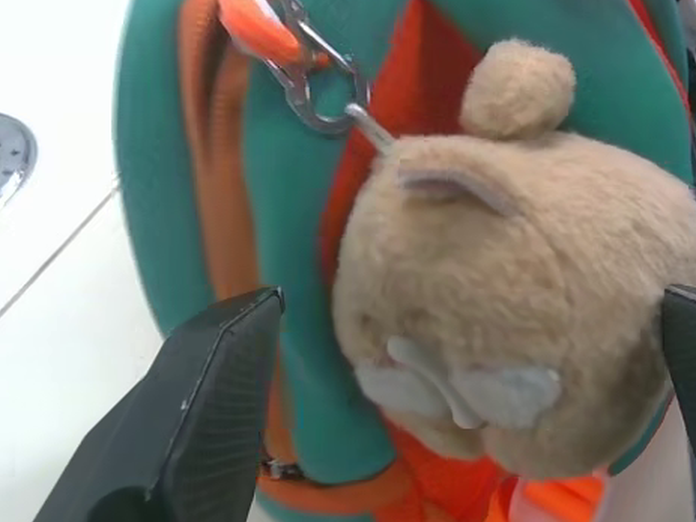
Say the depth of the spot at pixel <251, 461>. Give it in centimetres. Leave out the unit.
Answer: 8.5
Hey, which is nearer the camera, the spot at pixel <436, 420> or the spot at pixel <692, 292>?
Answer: spot at pixel <692, 292>
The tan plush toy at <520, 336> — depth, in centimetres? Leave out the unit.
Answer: 9.3
